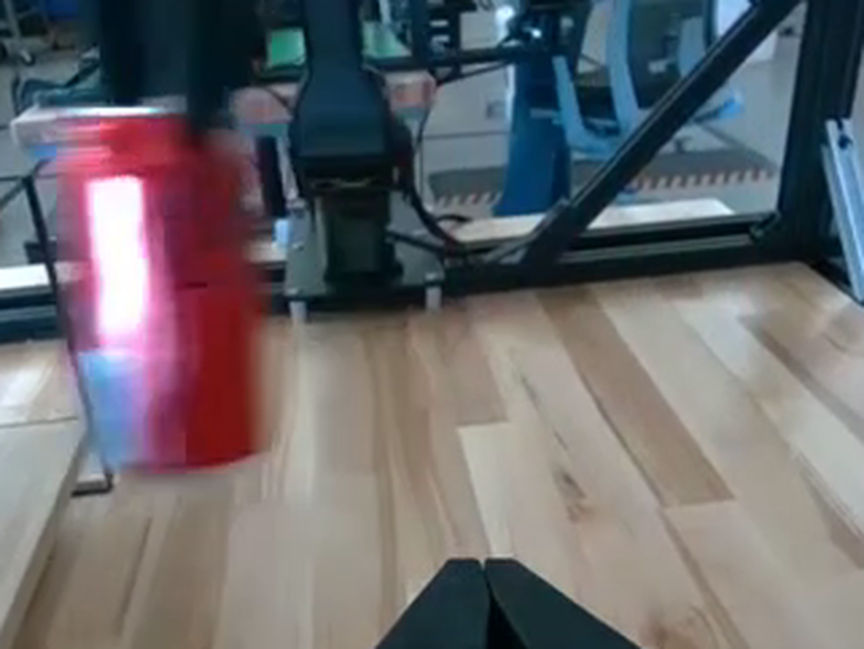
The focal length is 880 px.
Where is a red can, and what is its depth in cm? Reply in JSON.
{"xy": [165, 297], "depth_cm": 27.8}
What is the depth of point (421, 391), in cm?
57.7
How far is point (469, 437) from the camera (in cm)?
52.3
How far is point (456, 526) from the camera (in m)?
0.451
